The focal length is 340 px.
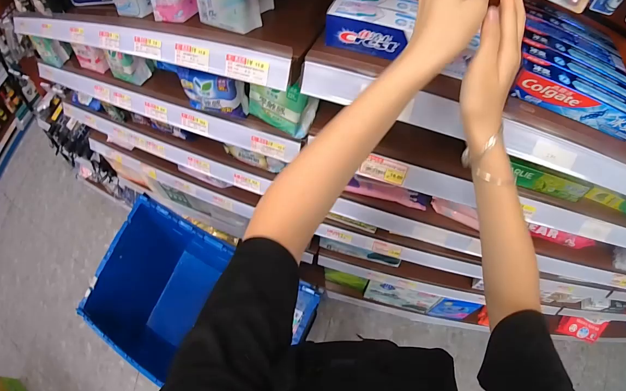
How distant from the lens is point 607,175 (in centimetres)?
31.5

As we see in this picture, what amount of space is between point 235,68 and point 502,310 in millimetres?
444

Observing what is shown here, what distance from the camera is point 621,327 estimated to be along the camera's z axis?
1009 mm

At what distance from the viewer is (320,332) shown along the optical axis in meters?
1.365

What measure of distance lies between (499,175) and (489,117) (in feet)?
0.222

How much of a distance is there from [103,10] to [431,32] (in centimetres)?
62.2

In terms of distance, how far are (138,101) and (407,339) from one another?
4.560ft

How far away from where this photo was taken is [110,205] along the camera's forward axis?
68.71 inches

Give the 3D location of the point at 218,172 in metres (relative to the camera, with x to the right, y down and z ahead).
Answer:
(-0.214, -0.047, 0.742)

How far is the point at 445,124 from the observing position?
353 mm

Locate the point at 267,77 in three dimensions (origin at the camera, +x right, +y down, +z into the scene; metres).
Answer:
(-0.061, -0.144, 0.400)

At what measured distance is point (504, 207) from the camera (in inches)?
12.05

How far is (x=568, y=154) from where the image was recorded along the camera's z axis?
0.324 metres

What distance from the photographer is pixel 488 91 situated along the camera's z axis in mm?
246

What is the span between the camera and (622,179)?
1.011ft

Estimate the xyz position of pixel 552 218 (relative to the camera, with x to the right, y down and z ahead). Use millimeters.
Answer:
(382, 47, 444)
